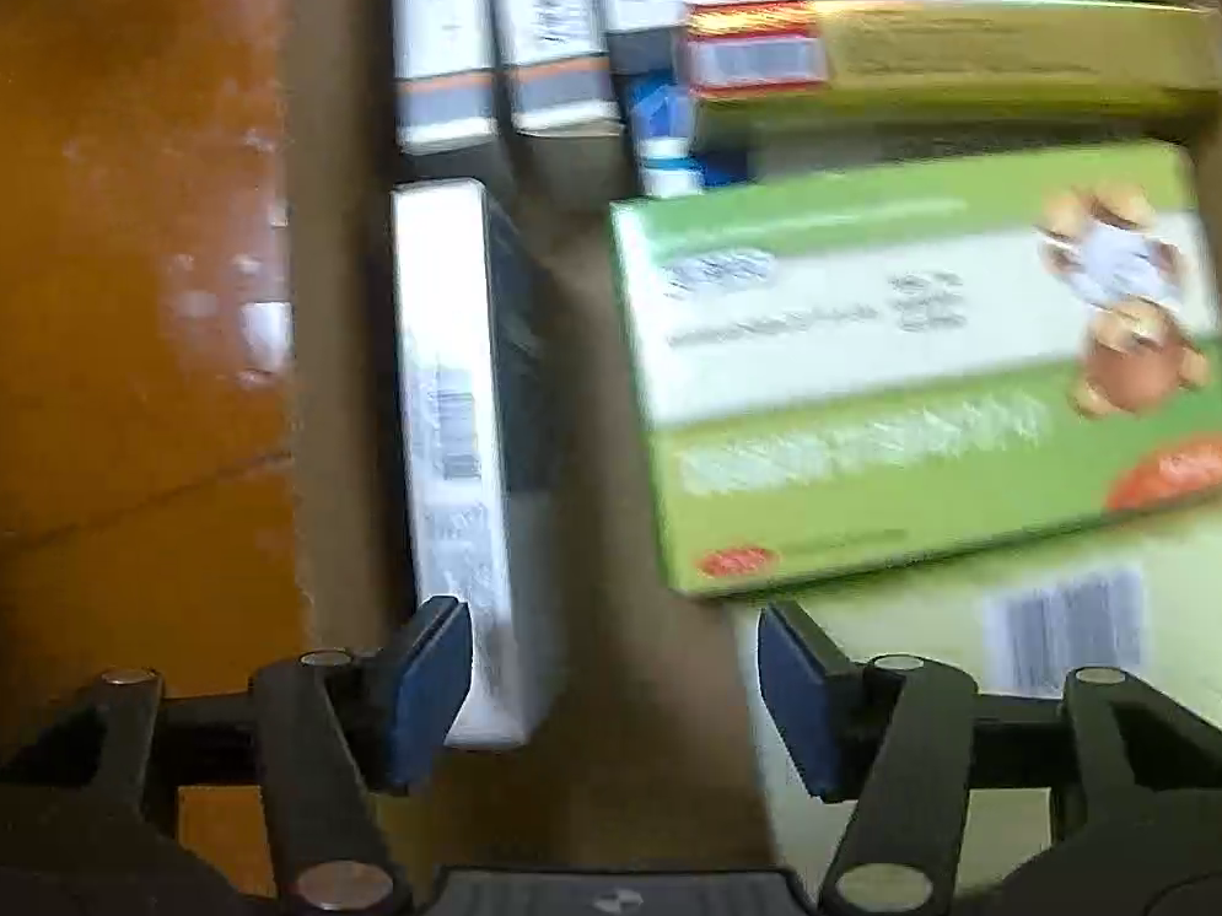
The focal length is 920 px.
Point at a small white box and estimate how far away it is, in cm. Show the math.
Pixel: (467, 284)
Edge pixels: (460, 180), (500, 747)
Size in pixels = √((500 − 460)² + (747 − 180)²) = 568 px
Real size ≈ 11.5 cm
Depth = focal length × real size / size in pixels = 920 × 11.5 / 568 = 18.6 cm
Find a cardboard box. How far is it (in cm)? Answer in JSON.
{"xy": [938, 356], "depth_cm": 20.7}
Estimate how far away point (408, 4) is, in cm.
20.3
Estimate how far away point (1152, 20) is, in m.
0.186
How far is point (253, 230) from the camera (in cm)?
27.1
